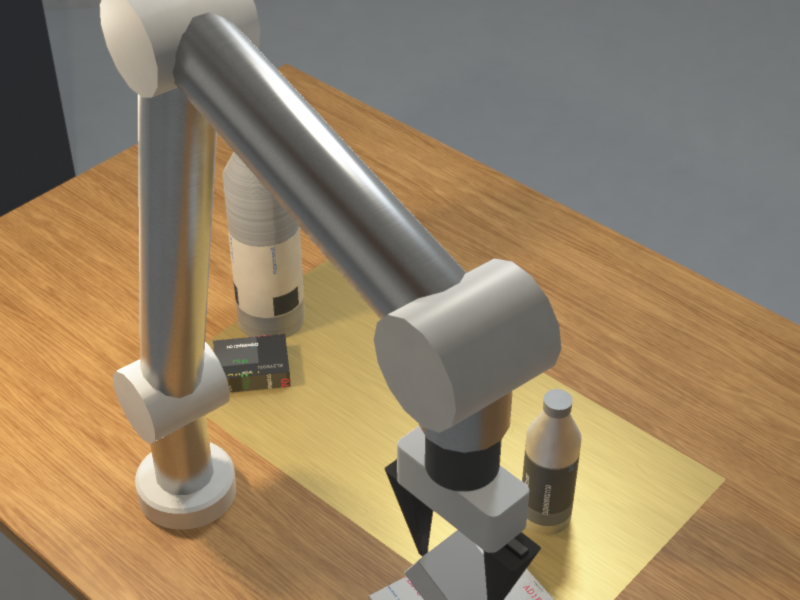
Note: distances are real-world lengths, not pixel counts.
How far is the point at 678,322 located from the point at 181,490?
2.254ft

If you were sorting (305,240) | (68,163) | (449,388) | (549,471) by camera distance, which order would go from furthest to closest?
1. (68,163)
2. (305,240)
3. (549,471)
4. (449,388)

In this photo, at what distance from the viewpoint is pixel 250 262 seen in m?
1.646

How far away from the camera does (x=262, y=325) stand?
5.615 ft

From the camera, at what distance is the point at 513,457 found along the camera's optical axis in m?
1.579

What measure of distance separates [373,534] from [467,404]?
0.673m

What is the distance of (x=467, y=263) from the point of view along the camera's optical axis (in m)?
1.847

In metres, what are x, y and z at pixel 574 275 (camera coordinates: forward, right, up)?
(1.829, 0.237, 0.033)

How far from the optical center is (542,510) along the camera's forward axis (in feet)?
4.811

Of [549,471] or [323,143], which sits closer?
[323,143]

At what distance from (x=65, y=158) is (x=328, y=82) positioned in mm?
791

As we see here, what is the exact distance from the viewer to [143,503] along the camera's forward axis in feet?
4.898

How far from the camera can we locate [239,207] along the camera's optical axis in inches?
62.80

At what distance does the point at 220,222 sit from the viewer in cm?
191.5

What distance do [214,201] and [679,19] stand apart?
231.7 centimetres

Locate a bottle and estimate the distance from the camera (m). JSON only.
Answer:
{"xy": [262, 256], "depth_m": 1.636}

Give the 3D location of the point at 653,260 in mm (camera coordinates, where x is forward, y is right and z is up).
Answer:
(1853, 349, 54)

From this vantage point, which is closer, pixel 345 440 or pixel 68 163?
pixel 345 440
